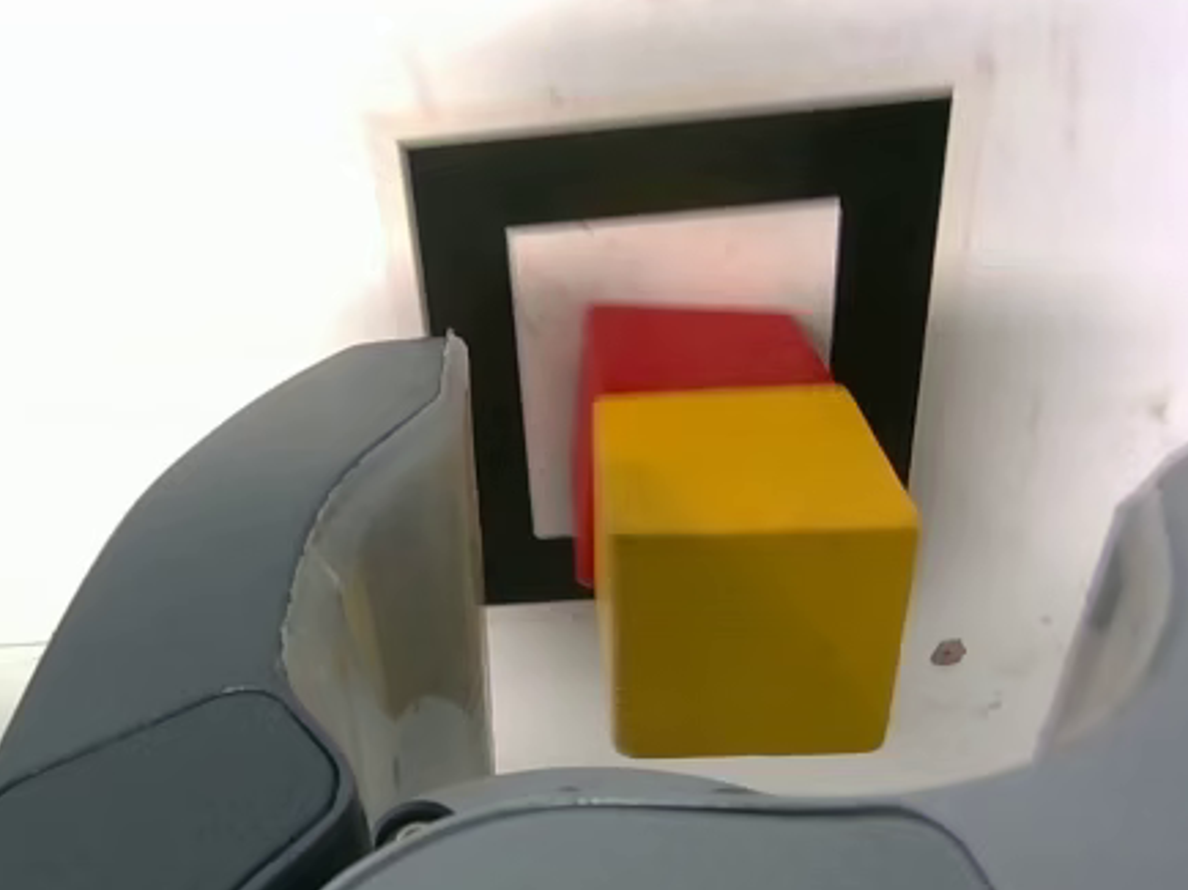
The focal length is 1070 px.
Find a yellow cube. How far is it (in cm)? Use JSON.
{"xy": [748, 573], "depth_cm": 14.3}
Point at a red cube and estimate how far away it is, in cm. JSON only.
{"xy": [699, 354], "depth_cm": 18.9}
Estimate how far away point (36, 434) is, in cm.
22.8
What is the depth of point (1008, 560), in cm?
23.3
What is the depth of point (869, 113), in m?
0.187
